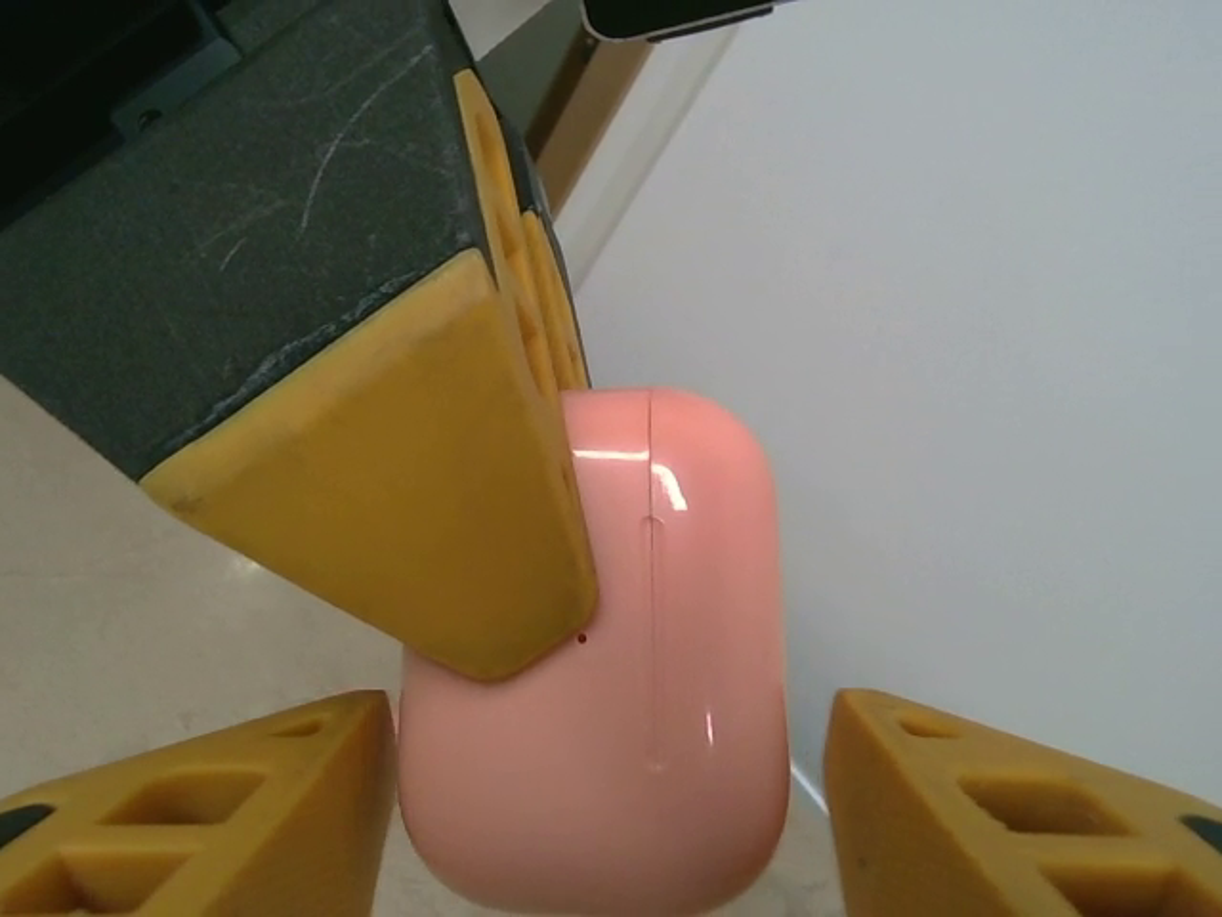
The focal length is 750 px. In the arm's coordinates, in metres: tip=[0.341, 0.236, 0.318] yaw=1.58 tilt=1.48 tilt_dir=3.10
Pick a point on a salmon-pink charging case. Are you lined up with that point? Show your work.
Salmon-pink charging case: at (650, 631)
Going straight down, the gripper lands at: (621, 740)
Error right in the image ≈ -0.007 m, ignoring height (the point only appears right of the landing spot because of the viewpoint)
Error up in the image ≈ -0.001 m
Image right, in the arm's axes = (cos(yaw), sin(yaw)) = (cos(1.58), sin(1.58)) = (-0.009, 1.000)
Image up, in the arm's axes = (-sin(yaw), cos(yaw)) = (-1.000, -0.009)
Move = error right * image right + error up * image up = -0.007 * (-0.009, 1.000) + (-0.001) * (-1.000, -0.009) = (0.001, -0.007) m
Goal = tip + move = (0.341, 0.236) + (0.001, -0.007) = (0.342, 0.229) m
Distance to move = sqrt(0.001^2 + (-0.007)^2) = 0.007 m
Lined up (within 0.02 m)? 0.007 < 0.02, so yes
